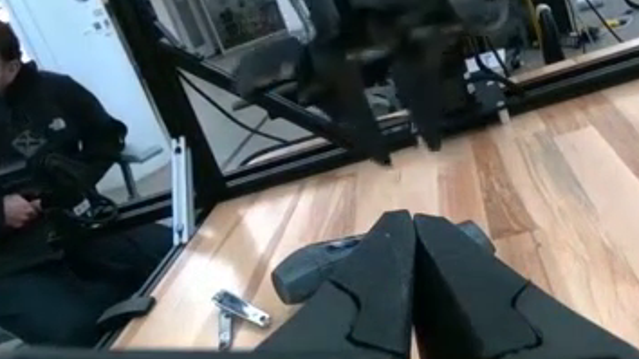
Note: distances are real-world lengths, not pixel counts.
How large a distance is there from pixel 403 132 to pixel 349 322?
0.725m

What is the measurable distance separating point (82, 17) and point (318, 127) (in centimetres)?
331.8

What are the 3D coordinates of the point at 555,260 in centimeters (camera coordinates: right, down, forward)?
(17.4, 6.0, 42.8)

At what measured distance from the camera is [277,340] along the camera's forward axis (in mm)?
62

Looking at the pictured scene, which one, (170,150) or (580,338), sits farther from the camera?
(170,150)

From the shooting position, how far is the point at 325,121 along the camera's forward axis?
787 millimetres

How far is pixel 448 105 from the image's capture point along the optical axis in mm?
756

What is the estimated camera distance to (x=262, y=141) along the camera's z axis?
91.6 cm

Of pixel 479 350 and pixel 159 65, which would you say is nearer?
pixel 479 350

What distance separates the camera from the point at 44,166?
0.934m

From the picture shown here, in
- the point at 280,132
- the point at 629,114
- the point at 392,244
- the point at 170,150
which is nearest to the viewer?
the point at 392,244

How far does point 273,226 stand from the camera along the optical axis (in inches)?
27.49

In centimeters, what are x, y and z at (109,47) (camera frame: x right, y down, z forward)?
(-131.0, -82.8, 370.3)

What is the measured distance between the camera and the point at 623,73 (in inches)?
27.68

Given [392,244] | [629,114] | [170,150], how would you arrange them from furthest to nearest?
1. [170,150]
2. [629,114]
3. [392,244]

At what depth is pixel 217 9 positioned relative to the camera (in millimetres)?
4526

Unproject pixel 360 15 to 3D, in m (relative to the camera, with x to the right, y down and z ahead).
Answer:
(0.026, -0.103, 0.361)

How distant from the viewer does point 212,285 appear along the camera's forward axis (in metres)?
0.612

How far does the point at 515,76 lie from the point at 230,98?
0.406 m

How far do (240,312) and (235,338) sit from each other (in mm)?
25

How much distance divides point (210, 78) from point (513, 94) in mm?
402

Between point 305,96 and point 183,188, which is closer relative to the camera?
point 305,96

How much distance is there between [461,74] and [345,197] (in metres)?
0.224
